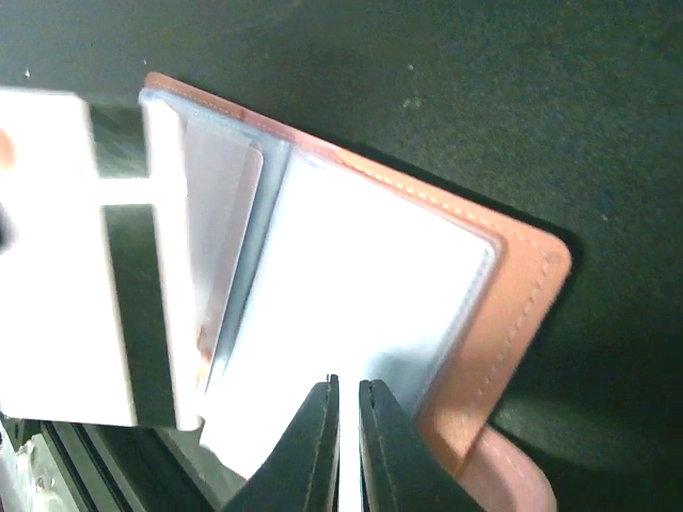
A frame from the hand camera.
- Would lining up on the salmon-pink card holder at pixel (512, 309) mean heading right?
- yes
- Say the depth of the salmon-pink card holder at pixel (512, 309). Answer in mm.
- approx. 79 millimetres
